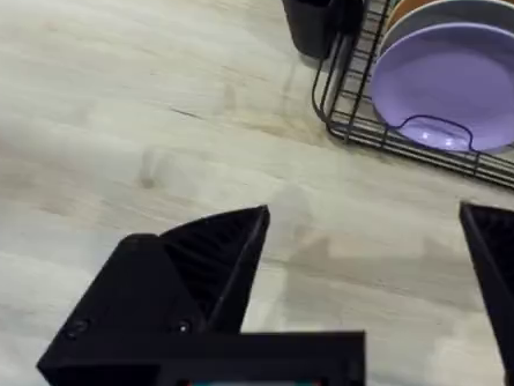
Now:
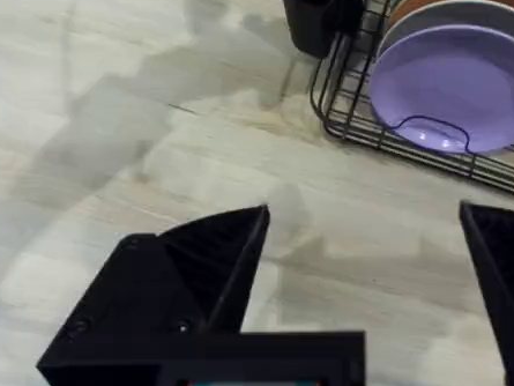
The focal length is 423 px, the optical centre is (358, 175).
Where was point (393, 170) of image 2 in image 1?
[396, 170]
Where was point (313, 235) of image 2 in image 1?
[318, 236]
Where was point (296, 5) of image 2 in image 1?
[295, 6]
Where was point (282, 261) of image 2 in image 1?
[287, 263]
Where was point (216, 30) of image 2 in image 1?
[218, 34]
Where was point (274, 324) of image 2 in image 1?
[281, 324]
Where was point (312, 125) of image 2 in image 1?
[315, 126]
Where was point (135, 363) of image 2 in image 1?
on the gripper
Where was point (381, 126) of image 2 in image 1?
[384, 126]
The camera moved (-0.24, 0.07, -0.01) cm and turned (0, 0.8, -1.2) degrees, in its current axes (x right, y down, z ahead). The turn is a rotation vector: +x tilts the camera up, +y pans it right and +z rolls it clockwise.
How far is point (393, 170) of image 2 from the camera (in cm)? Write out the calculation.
Match in image 1: (396, 170)
Lens distortion: small
Corrected for the turn = (396, 170) rotated by (0, -0.8, 1.2) degrees = (390, 171)
Disparity in x = 390 − 393 = -3 px, too small to triangulate
Estimated depth ≈ 48.1 cm
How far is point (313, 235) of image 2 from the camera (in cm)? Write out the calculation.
Match in image 1: (318, 236)
Lens distortion: small
Corrected for the turn = (318, 236) rotated by (0, -0.8, 1.2) degrees = (311, 235)
Disparity in x = 311 − 313 = -2 px, too small to triangulate
Estimated depth ≈ 45.2 cm
